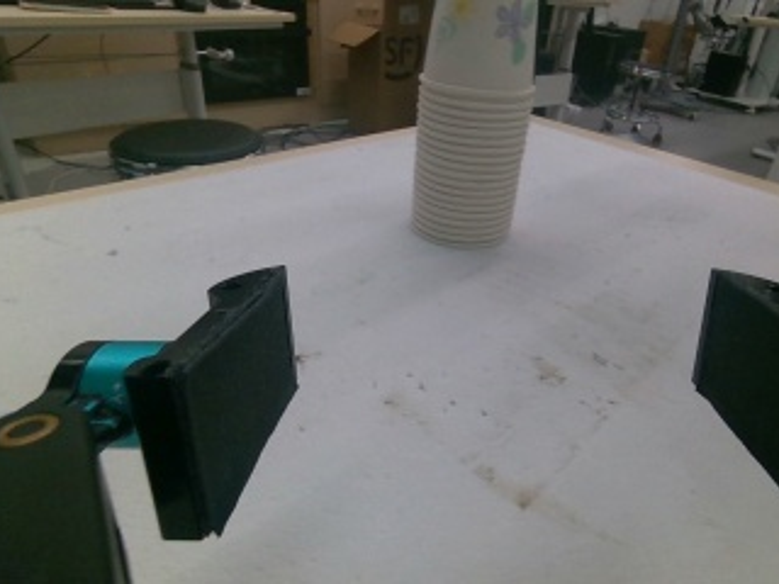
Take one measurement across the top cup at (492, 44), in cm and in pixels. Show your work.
True size ≈ 5.9 cm
Edges: (431, 41), (533, 47)
Apparent size = √((533 - 431)² + (47 - 41)²) = 102 px
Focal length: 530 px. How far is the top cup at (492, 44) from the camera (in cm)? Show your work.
Depth = focal length × true size / apparent size = 530 × 5.9 / 102 = 30.7 cm
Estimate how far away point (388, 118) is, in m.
2.601
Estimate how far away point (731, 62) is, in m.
3.886
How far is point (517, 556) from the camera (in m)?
0.171
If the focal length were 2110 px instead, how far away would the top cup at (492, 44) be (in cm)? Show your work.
Depth = focal length × true size / apparent size = 2110 × 5.9 / 102 = 122.0 cm
